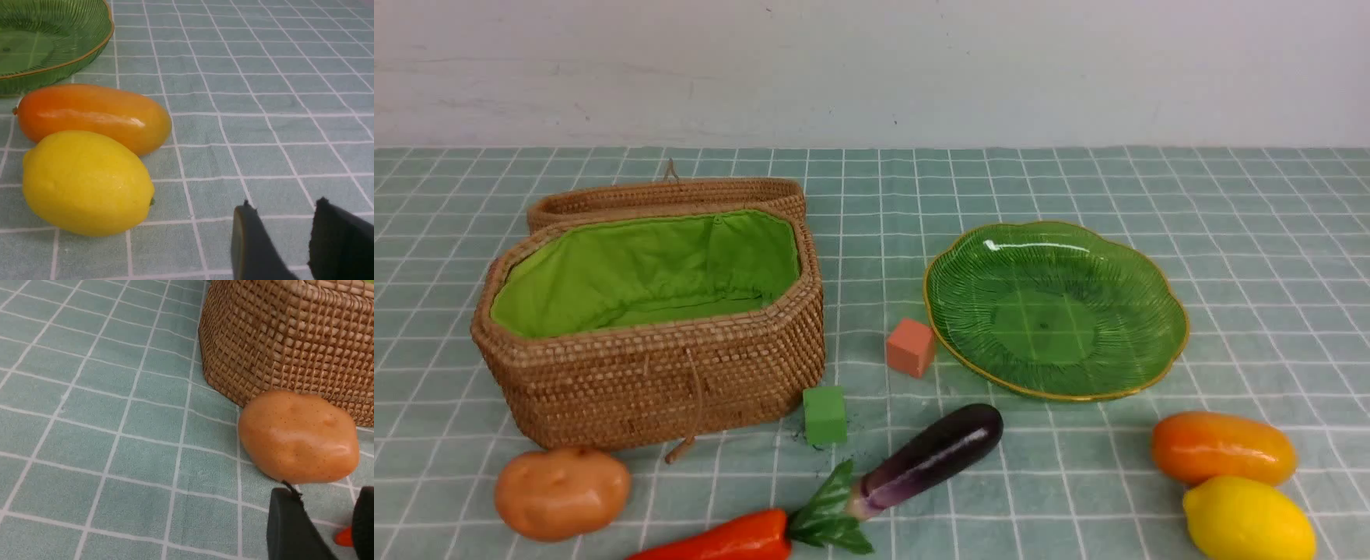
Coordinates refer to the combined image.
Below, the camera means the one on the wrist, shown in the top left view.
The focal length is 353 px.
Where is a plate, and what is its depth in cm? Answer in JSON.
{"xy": [8, 42], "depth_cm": 42.1}
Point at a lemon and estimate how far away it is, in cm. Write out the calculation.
Location: (85, 183)
Endpoints: (23, 167), (152, 200)
Apparent span = √((152 − 23)² + (200 − 167)²) = 133 px
Physical span ≈ 8.2 cm
Distance = focal length × physical span ÷ apparent span = 353 × 8.2 ÷ 133 = 21.8 cm
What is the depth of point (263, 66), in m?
0.422
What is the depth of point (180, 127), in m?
0.333
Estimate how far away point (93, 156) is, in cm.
21.1
